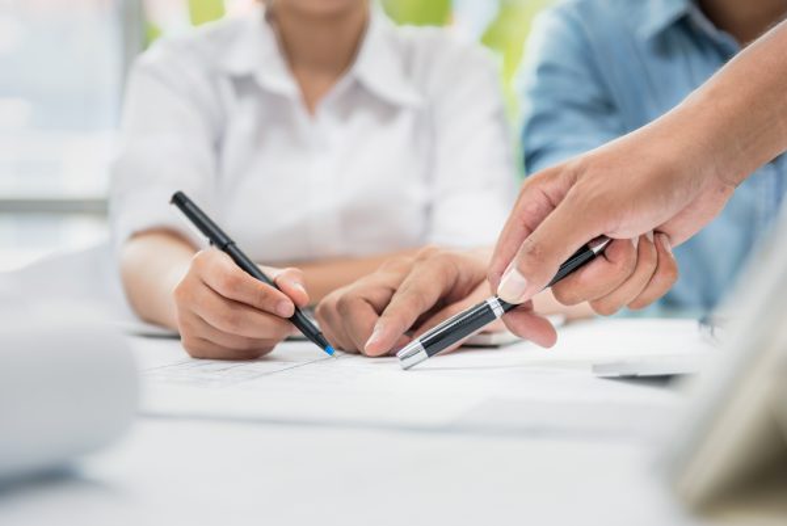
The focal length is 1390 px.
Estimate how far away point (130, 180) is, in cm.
118.7
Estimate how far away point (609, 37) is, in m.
1.358
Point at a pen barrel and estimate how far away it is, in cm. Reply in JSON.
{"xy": [264, 278], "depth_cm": 89.7}
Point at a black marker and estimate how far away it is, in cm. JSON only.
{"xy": [485, 314], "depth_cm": 84.9}
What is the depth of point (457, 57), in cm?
135.3
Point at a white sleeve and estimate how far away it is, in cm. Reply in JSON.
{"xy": [471, 154], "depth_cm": 127.5}
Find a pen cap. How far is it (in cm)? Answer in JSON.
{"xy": [201, 221], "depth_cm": 94.3}
